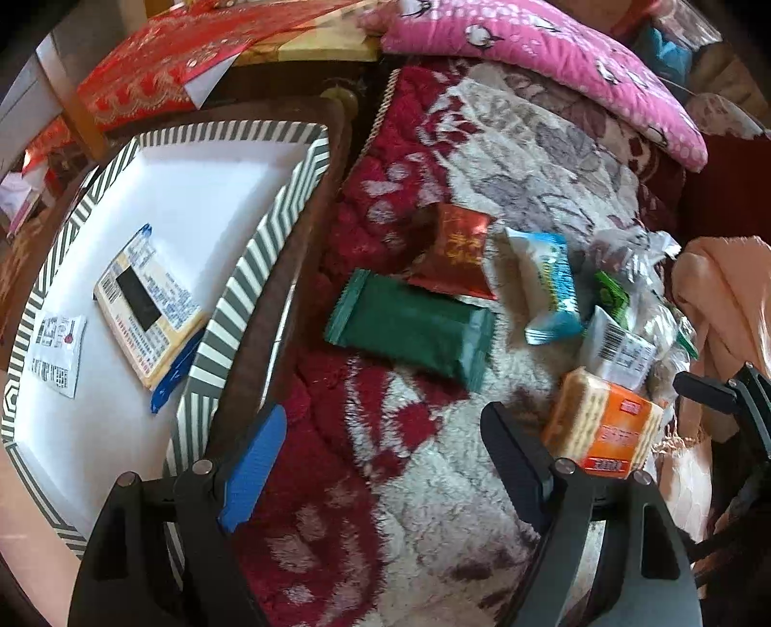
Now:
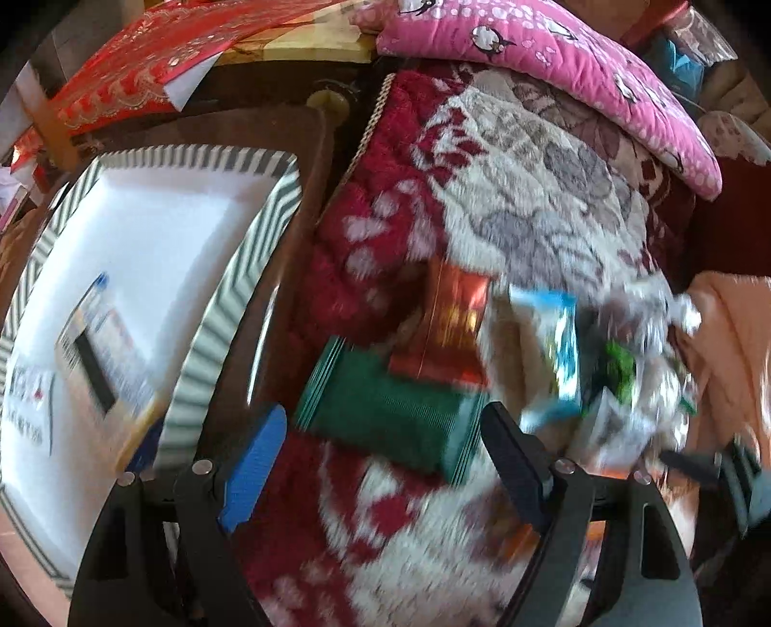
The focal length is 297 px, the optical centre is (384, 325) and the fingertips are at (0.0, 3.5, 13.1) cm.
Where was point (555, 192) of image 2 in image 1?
[546, 163]
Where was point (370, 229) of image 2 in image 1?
[386, 188]
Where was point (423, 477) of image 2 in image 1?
[444, 382]
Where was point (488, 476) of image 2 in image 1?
[504, 385]
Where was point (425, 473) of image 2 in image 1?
[446, 378]
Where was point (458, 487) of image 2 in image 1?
[476, 395]
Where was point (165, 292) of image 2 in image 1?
[207, 237]
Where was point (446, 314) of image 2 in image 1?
[453, 240]
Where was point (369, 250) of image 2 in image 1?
[387, 203]
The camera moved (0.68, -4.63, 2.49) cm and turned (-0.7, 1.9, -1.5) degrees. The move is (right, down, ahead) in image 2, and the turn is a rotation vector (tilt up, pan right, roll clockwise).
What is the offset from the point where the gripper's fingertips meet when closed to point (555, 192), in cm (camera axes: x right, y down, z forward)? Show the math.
Same point in image 1: (546, 163)
Lens distortion: too large to triangulate
Depth ~ 23.3 cm
Right of the camera ~ 16.8 cm
Down from the camera ~ -12.9 cm
From the fingertips = (right, down, depth) - fingertips = (16.8, -12.9, 23.3) - (0.0, 3.5, 13.1) = (16.8, -16.4, 10.2) cm
Between the fingers? no
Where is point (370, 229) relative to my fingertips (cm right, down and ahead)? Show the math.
Same point in image 1: (386, 188)
Lens distortion: too large to triangulate
Depth ~ 18.9 cm
Right of the camera ~ -0.9 cm
Down from the camera ~ -6.3 cm
From the fingertips = (right, down, depth) - fingertips = (-0.9, -6.3, 18.9) - (0.0, 3.5, 13.1) = (-0.9, -9.8, 5.8) cm
Between the fingers? no
